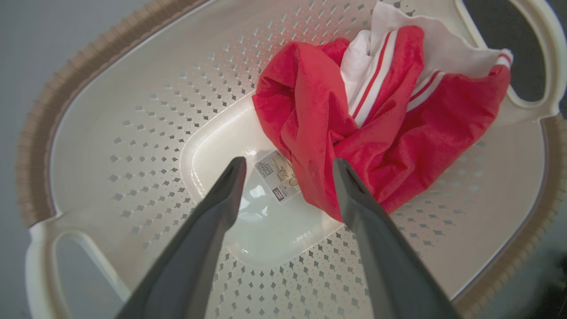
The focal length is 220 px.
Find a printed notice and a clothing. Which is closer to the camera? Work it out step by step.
Printed notice: pixel (274, 167), depth ≈ 26.7 cm
Clothing: pixel (382, 101), depth ≈ 19.6 cm
Comparison: 19.6 < 26.7
Closer: clothing
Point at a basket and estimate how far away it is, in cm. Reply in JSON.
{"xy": [142, 123], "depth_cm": 15.4}
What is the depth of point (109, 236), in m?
0.123
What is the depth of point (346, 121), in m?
0.194
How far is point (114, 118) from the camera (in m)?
0.131
